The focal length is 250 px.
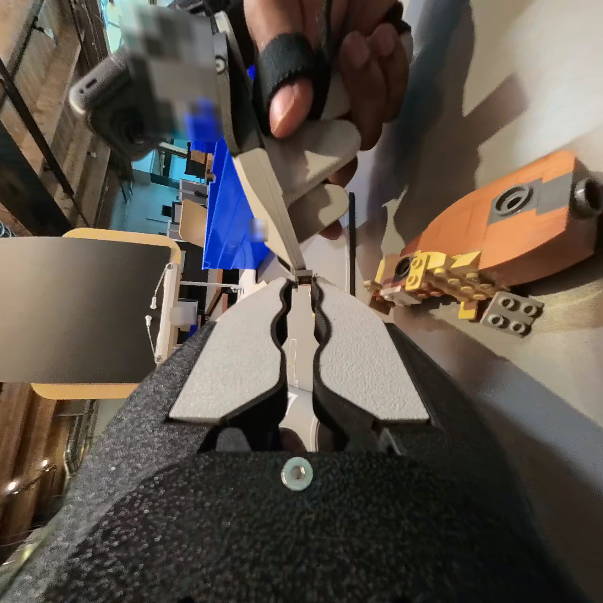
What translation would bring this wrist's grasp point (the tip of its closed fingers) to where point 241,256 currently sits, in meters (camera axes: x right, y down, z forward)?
(-0.106, -0.069, 0.306)

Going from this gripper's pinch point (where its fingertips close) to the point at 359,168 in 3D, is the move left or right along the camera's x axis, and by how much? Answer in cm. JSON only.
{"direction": "right", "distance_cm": 5.2}

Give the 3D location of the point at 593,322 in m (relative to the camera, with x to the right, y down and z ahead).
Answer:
(0.100, 0.007, 0.087)

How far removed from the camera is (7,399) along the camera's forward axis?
3558mm

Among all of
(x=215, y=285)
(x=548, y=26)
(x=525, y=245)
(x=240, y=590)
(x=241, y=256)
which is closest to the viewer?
(x=240, y=590)

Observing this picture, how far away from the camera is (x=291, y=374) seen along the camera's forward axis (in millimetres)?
301

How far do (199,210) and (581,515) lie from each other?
2244 mm

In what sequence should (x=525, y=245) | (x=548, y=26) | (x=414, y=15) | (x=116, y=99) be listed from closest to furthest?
(x=525, y=245)
(x=548, y=26)
(x=116, y=99)
(x=414, y=15)

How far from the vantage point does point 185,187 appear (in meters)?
2.749

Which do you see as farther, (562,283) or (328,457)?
(562,283)

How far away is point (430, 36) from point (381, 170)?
0.081 meters

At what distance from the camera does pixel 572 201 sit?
0.251 ft

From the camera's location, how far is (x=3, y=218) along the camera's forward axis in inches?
115.85

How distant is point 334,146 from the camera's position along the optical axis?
118 mm

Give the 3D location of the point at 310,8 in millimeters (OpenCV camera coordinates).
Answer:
(4, -138, 119)

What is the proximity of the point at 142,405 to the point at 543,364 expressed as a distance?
0.138 meters

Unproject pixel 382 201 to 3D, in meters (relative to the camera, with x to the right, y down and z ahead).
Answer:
(0.061, -0.076, 0.191)

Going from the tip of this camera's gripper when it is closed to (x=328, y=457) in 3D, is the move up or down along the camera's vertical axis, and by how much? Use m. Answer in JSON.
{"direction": "down", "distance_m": 0.042}

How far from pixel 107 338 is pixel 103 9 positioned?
694.4cm

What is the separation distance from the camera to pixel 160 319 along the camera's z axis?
1.717ft

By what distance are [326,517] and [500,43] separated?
206mm

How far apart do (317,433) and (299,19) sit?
22.9cm

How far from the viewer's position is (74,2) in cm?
402.1

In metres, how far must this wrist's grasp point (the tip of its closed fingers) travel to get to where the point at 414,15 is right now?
0.213

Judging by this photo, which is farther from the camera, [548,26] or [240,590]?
[548,26]

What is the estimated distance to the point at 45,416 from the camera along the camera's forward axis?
14.355 feet
